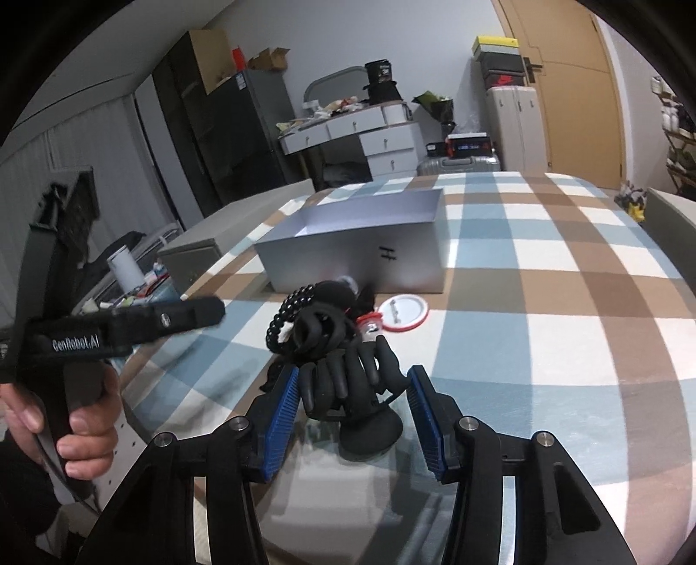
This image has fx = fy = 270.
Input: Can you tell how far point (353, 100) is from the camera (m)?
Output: 1.48 meters
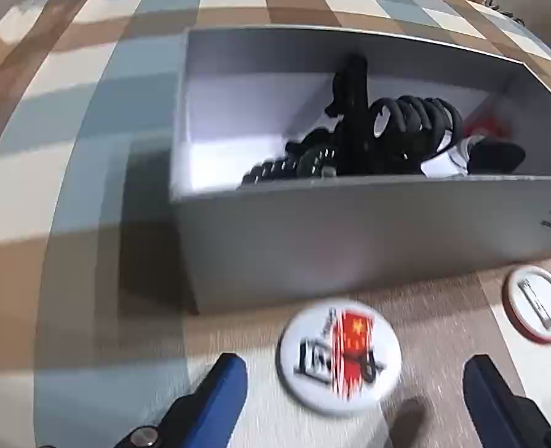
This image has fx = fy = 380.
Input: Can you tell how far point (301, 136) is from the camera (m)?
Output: 0.19 meters
